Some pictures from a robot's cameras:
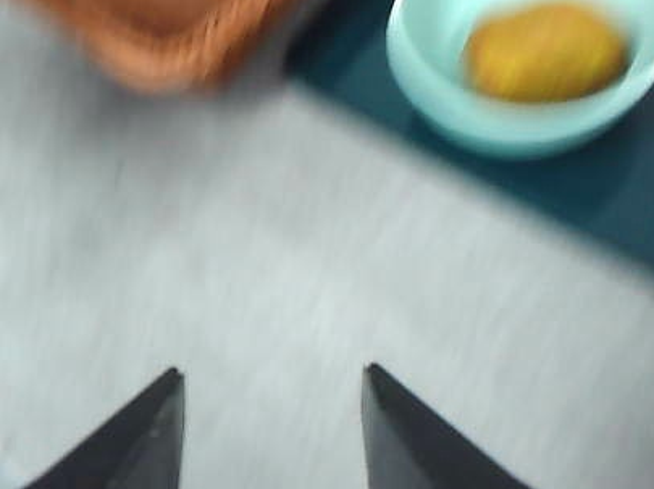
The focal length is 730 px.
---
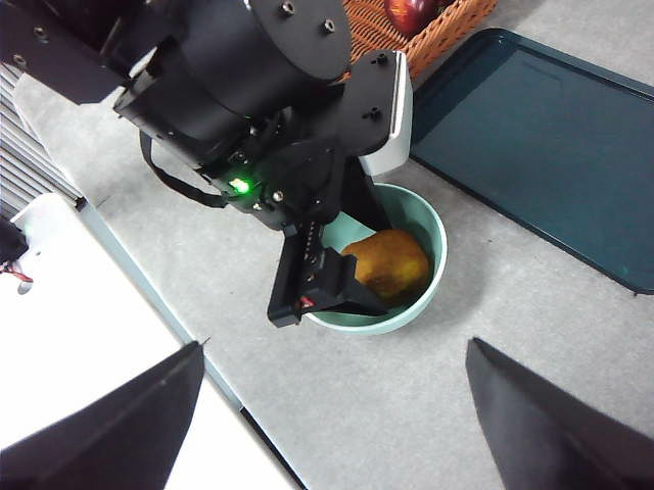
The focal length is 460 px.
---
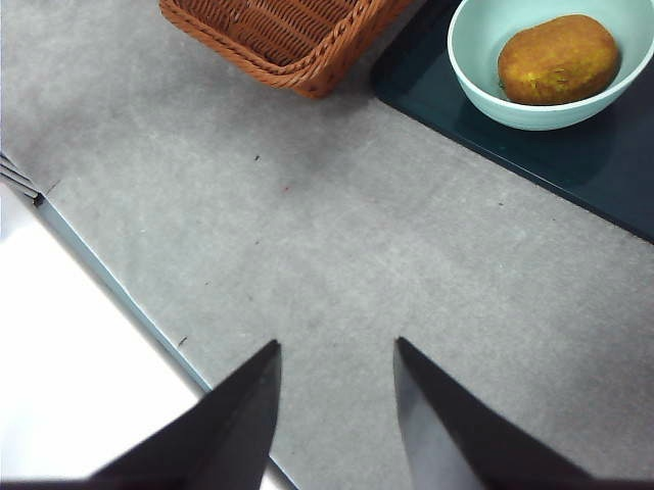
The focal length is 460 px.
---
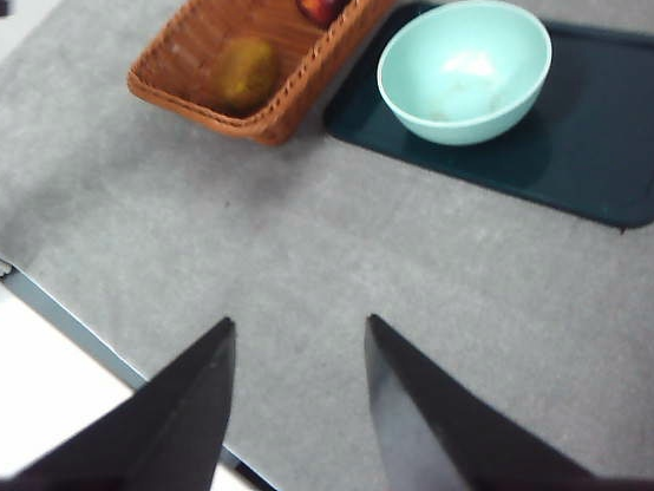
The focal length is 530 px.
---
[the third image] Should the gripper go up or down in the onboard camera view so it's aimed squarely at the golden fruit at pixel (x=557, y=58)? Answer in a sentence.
In my own camera frame, to point at the golden fruit at pixel (x=557, y=58) I have to go up.
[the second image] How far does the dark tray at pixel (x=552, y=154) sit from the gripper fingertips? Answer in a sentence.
Measured from the fingertips, the dark tray at pixel (x=552, y=154) is 33.0 centimeters away.
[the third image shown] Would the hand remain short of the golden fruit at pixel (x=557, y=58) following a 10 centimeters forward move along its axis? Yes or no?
Yes.
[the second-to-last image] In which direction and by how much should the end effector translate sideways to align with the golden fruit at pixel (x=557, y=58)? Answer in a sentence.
The lateral move that lines the hand up with the golden fruit at pixel (x=557, y=58) is 13.6 centimeters right.
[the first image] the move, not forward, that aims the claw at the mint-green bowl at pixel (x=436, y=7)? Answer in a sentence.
Getting the TCP in line with the mint-green bowl at pixel (x=436, y=7) takes 8.2 centimeters right and 3.8 centimeters up.
